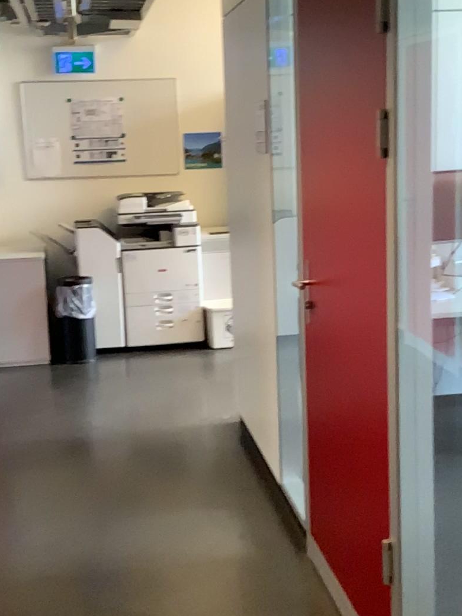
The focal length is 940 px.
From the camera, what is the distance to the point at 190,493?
4196 millimetres

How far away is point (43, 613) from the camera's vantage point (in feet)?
10.5

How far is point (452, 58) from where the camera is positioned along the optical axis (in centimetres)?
226

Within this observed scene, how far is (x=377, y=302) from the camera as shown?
8.19 feet

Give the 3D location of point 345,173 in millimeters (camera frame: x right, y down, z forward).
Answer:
(321, -375, 2627)

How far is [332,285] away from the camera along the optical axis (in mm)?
2790

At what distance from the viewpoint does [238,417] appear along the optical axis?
4965 mm

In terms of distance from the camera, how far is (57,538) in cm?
377

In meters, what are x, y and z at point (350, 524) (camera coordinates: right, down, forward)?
(0.35, 0.64, 2.82)

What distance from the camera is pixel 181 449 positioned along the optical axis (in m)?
4.76

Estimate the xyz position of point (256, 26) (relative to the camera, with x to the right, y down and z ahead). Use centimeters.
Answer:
(11, -121, 402)

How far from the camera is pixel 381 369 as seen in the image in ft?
8.23
